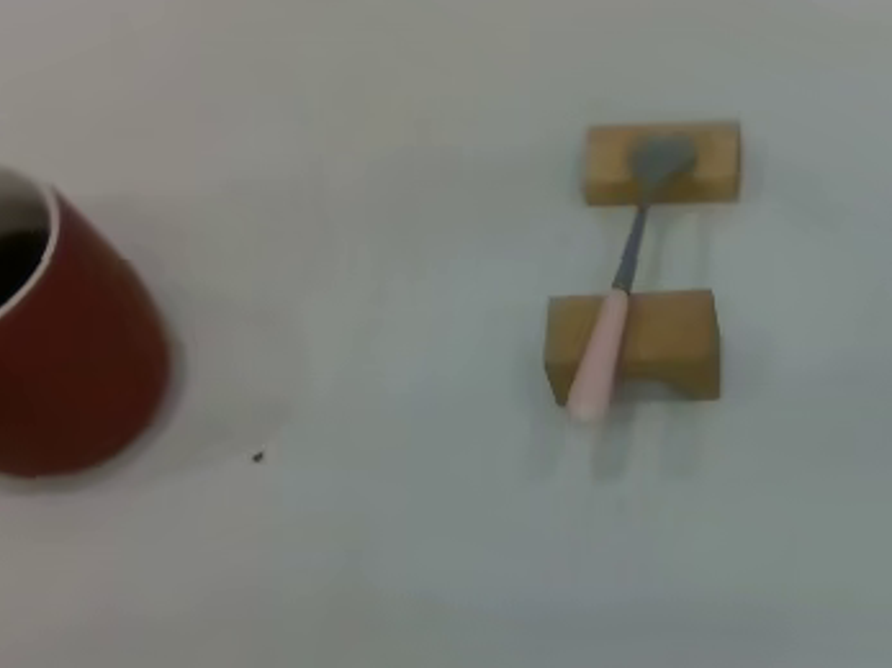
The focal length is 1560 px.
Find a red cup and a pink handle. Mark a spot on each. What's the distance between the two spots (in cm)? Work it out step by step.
Red cup: at (44, 386), depth ~ 54.5 cm
Pink handle: at (595, 381), depth ~ 55.7 cm
Difference across the image ~ 18.9 cm
Depth difference = 55.7 - 54.5 = 1.2 cm
Total distance = sqrt(difference across the image**2 + depth difference**2) = sqrt(18.9**2 + 1.2**2) = 18.9 cm
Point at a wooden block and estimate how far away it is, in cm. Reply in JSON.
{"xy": [713, 181], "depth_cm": 61.3}
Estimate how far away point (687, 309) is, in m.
0.57
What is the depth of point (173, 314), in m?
0.62
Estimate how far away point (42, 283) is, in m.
0.53
